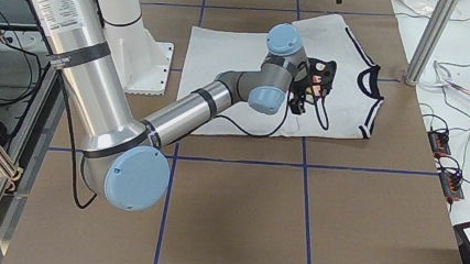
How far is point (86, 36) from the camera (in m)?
0.615
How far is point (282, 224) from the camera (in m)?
1.124
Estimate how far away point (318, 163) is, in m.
1.248
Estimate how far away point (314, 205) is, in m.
1.156
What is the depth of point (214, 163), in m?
1.244
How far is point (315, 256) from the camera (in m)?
1.068
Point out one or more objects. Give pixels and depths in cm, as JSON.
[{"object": "orange black adapter box", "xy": [438, 140], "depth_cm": 138.4}, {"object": "metal reacher grabber tool", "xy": [443, 75], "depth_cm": 162.1}]
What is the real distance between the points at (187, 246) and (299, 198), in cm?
35.1
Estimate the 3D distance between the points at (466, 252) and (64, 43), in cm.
110.3
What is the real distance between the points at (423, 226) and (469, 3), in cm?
136.9
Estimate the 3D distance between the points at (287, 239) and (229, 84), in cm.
43.9
